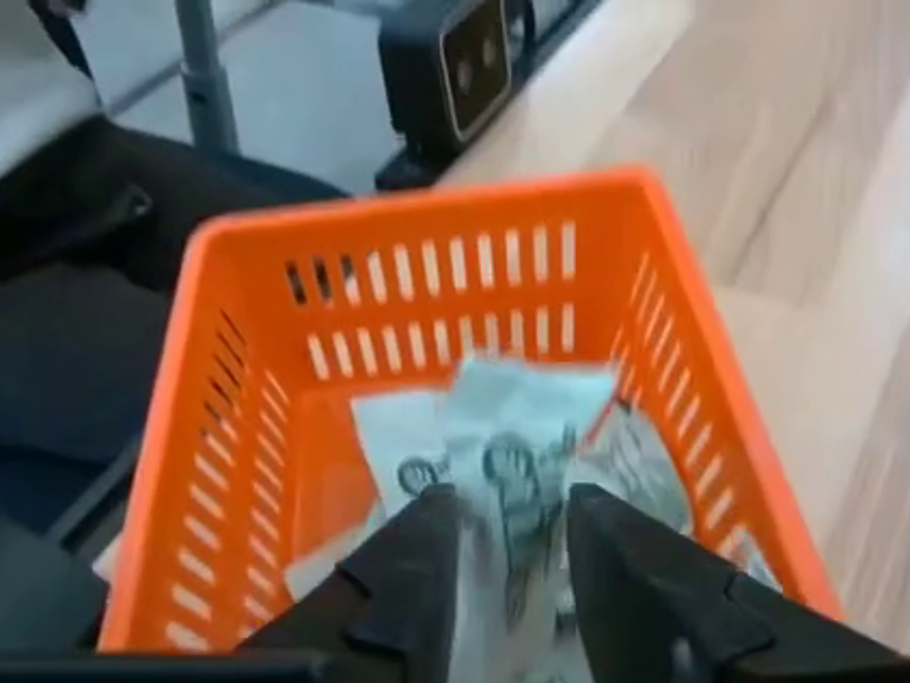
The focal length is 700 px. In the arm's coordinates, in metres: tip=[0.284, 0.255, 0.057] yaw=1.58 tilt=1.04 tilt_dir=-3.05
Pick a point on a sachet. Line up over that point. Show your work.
Sachet: at (501, 479)
Spot straight below the gripper: (518, 573)
Gap right in the image: about -0.002 m
Gap up in the image: about 0.018 m
Image right, in the arm's axes = (cos(yaw), sin(yaw)) = (cos(1.58), sin(1.58)) = (-0.009, 1.000)
Image up, in the arm's axes = (-sin(yaw), cos(yaw)) = (-1.000, -0.009)
Move = gap right * image right + gap up * image up = -0.002 * (-0.009, 1.000) + 0.018 * (-1.000, -0.009) = (-0.018, -0.002) m
Goal = tip + move = (0.284, 0.255) + (-0.018, -0.002) = (0.266, 0.253) m
Distance to move = sqrt((-0.018)^2 + (-0.002)^2) = 0.018 m
Lined up before the move (within 0.02 m)? 0.018 < 0.02, so yes
